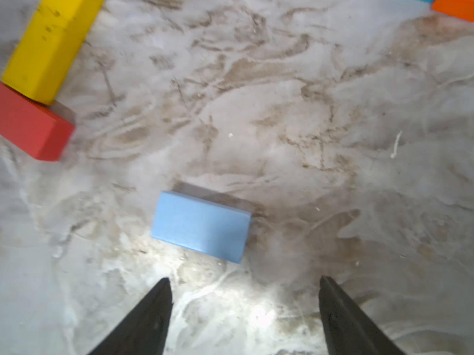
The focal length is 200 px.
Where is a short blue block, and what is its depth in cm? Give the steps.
Location: (207, 227)
Edges: (155, 213), (246, 238)
Size in the image = √((246 - 155)² + (238 - 213)²) = 94 px
Actual size ≈ 6.0 cm
Depth = focal length · actual size / size in the image = 200 · 6.0 / 94 = 12.8 cm
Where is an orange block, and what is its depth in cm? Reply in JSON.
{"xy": [465, 5], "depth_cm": 12.6}
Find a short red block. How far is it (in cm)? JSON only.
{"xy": [25, 122], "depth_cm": 14.1}
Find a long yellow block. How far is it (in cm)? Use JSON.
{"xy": [64, 17], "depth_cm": 14.5}
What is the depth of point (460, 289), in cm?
12.5
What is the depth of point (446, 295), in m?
0.126
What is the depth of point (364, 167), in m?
0.134
